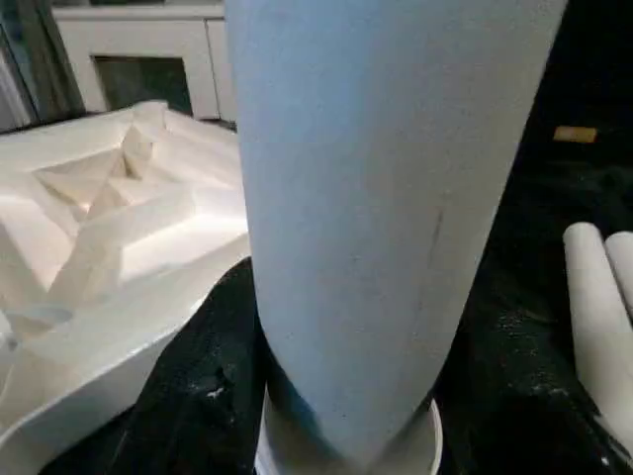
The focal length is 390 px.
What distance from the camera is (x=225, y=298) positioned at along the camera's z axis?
7.8cm

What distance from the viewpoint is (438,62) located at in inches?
1.61

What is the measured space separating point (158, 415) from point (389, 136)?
0.049 metres

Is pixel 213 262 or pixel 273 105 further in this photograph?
pixel 213 262

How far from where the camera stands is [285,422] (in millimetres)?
79

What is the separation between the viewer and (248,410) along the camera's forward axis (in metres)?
0.067

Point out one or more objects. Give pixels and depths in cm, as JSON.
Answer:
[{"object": "white tapered tube leg", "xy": [385, 219], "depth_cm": 5.0}]

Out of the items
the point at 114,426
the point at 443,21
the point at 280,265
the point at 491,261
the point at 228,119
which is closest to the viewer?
the point at 443,21

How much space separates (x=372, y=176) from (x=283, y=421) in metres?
0.056

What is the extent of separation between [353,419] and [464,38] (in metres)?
0.061

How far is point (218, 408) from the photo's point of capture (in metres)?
0.058

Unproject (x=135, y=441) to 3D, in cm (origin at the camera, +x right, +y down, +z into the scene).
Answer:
(-2.4, 2.7, 5.2)

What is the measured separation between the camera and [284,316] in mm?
64

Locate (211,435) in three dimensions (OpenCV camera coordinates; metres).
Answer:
(-0.015, 0.029, 0.057)

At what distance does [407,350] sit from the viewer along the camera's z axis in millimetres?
62

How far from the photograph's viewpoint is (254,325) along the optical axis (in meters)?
0.073

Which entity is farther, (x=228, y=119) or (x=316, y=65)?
(x=228, y=119)
